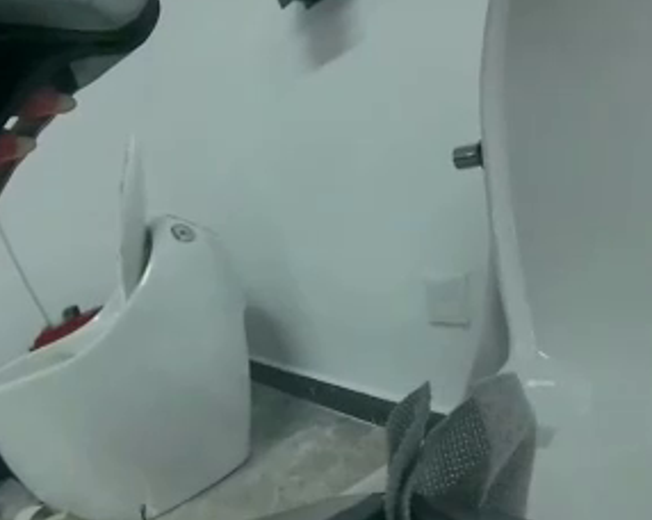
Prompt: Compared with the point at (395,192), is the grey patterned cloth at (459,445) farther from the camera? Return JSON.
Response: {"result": false}

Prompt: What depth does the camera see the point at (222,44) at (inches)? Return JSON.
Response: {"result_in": 40.3}

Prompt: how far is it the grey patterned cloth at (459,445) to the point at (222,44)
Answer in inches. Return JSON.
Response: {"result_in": 48.7}

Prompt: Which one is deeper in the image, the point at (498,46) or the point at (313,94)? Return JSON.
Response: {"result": "point at (313,94)"}

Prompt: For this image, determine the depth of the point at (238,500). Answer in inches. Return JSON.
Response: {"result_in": 27.8}

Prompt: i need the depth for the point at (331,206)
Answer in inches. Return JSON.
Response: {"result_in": 32.1}

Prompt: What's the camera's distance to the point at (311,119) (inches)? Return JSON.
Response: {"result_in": 31.9}

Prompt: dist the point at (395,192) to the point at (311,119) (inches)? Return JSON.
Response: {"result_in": 11.5}

